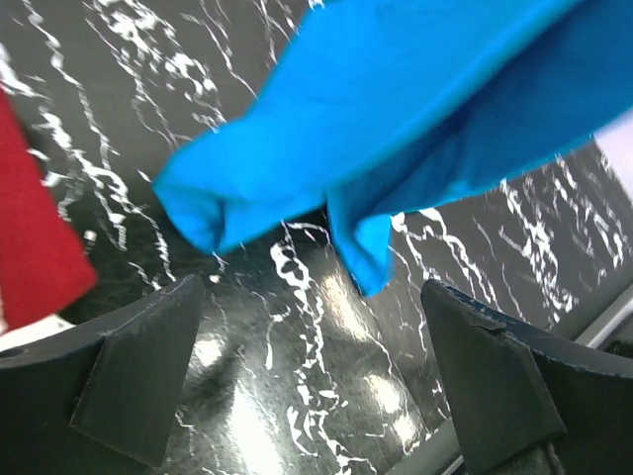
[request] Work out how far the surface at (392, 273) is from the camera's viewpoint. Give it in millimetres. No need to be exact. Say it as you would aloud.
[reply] Three hundred sixty-one millimetres
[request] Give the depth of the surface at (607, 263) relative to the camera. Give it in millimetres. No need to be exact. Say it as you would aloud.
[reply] Five hundred twelve millimetres
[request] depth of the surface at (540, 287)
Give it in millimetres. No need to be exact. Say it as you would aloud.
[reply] Four hundred forty-two millimetres
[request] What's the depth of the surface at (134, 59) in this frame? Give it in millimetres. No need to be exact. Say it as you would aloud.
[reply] Three hundred twenty-one millimetres
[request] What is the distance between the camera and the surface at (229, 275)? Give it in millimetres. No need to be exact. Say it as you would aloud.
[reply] Two hundred ninety-eight millimetres
